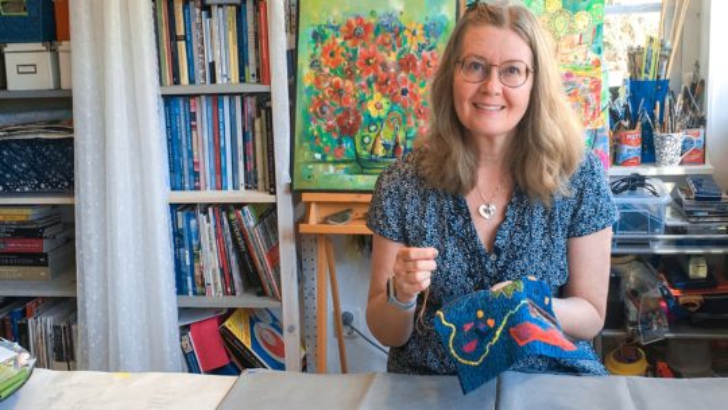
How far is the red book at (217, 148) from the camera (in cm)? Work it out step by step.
Edge pixels: (217, 95), (217, 190)
Real span ≈ 28.4 cm
Span in the image = 190 − 95 = 95 px
Focal length ≈ 730 px
Distance from the camera = focal length × real span ÷ span in the image = 730 × 28.4 ÷ 95 = 218.2 cm
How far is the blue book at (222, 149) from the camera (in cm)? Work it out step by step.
Edge pixels: (220, 96), (224, 189)
Real span ≈ 27.9 cm
Span in the image = √((224 − 220)² + (189 − 96)²) = 93 px
Distance from the camera = focal length × real span ÷ span in the image = 730 × 27.9 ÷ 93 = 219.0 cm
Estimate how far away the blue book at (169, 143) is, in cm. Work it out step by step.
Edge pixels: (167, 98), (173, 189)
Real span ≈ 27.7 cm
Span in the image = √((173 − 167)² + (189 − 98)²) = 91 px
Distance from the camera = focal length × real span ÷ span in the image = 730 × 27.7 ÷ 91 = 222.2 cm
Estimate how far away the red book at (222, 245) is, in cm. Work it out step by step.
Edge pixels: (216, 206), (229, 295)
Real span ≈ 27.5 cm
Span in the image = √((229 − 216)² + (295 − 206)²) = 90 px
Distance from the camera = focal length × real span ÷ span in the image = 730 × 27.5 ÷ 90 = 223.1 cm
